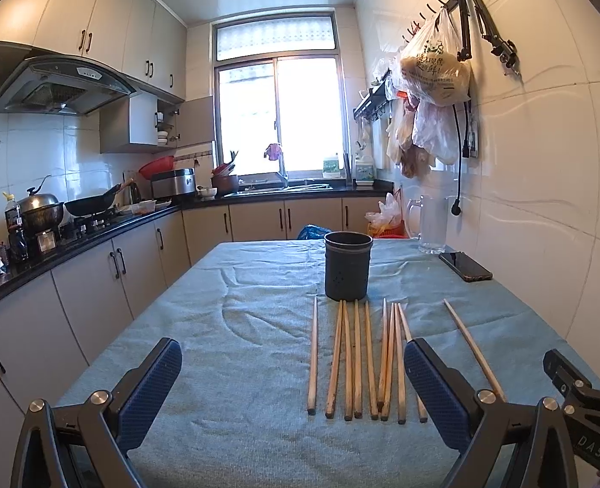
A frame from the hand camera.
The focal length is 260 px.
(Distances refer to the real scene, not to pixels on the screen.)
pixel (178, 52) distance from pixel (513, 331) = 269cm
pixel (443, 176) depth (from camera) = 92cm
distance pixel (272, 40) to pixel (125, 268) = 229cm
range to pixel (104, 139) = 136cm
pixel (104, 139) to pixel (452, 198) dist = 207cm
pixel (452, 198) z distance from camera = 86cm
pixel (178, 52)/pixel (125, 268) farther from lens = pixel (178, 52)
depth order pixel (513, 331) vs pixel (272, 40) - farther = pixel (272, 40)
